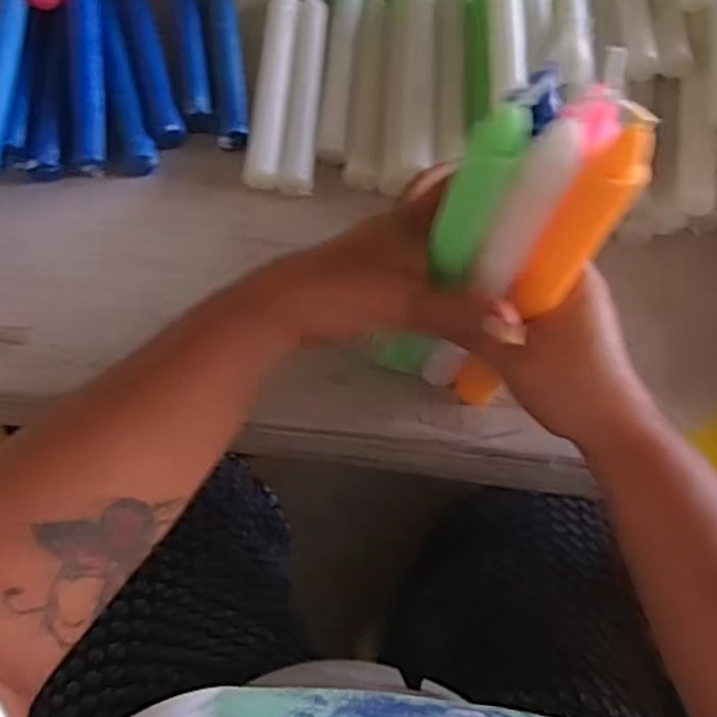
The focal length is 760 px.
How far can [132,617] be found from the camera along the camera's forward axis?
514 millimetres

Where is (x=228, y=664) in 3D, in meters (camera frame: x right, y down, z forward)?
(-0.087, 0.201, 0.520)

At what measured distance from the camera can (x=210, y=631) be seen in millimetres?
524

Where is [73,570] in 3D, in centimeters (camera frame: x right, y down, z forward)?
(-11.3, 8.3, 30.4)

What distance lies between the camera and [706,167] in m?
0.484

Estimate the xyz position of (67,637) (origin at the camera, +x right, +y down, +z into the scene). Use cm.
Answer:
(-11.8, 11.2, 31.2)

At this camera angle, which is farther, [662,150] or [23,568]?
[662,150]

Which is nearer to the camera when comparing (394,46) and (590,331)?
(590,331)

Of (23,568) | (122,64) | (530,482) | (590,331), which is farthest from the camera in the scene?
(122,64)

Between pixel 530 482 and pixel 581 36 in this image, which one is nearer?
pixel 530 482

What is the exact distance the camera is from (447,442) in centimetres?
45.2

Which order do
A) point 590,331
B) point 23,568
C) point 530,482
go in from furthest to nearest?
point 530,482 > point 590,331 > point 23,568

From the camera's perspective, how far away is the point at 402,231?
1.159ft

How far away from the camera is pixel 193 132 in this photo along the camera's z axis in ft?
1.663

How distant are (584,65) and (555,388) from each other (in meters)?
0.261

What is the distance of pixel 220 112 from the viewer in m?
0.510

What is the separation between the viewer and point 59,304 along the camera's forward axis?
459mm

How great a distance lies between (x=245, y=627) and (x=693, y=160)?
42.7 cm

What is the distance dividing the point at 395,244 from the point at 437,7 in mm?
300

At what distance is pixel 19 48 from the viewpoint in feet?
1.650

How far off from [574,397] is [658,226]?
0.190 meters

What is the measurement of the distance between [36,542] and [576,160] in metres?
0.257

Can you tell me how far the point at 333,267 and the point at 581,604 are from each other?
0.346m
